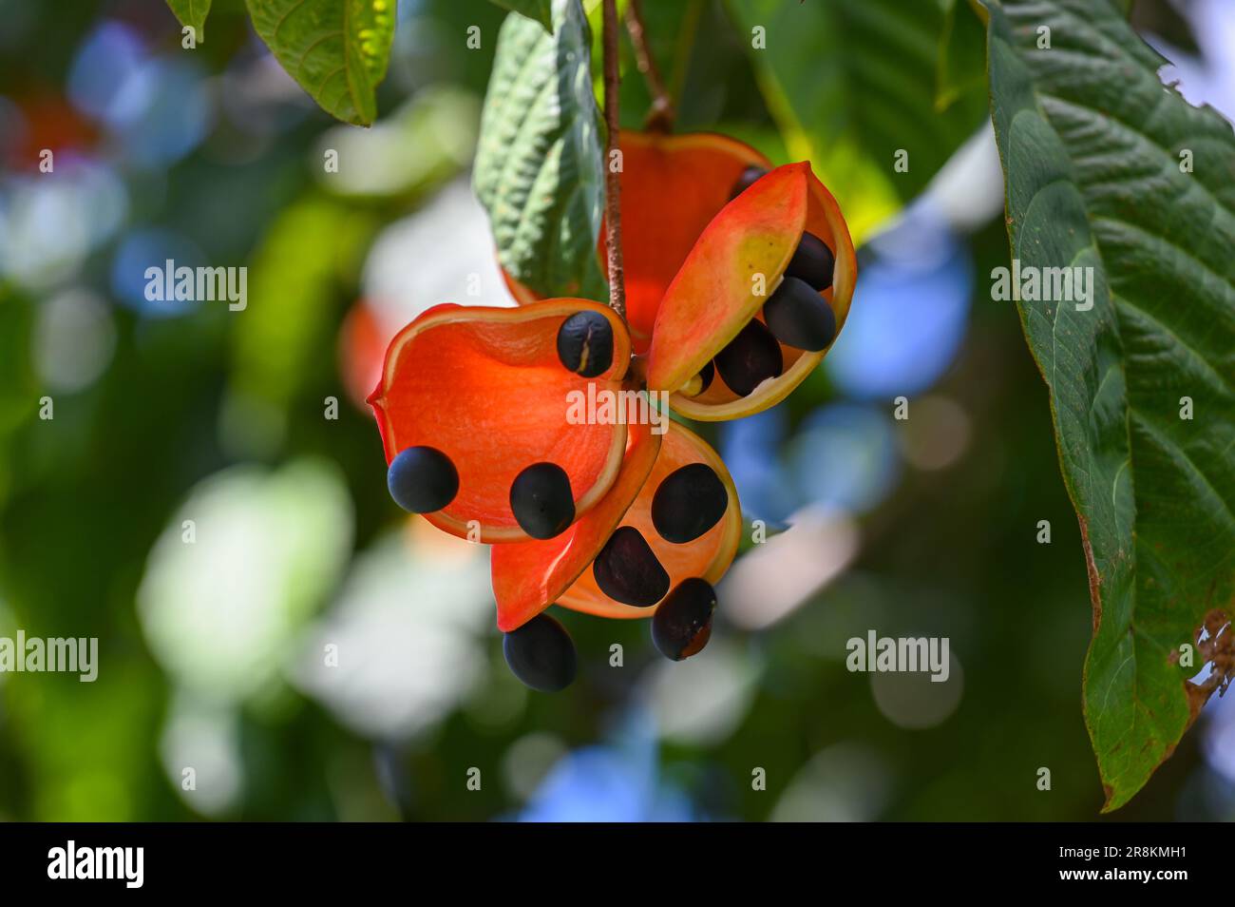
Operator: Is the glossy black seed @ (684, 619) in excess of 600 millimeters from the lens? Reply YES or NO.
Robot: NO
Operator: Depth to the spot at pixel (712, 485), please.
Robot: 44.0 centimeters
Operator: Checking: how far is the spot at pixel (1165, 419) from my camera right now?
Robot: 45.8 centimeters
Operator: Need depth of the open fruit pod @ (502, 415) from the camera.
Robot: 45.5 centimeters
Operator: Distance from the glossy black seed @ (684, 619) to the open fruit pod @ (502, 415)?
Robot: 6.4 centimeters
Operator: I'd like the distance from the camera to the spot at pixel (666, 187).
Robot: 51.6 centimeters
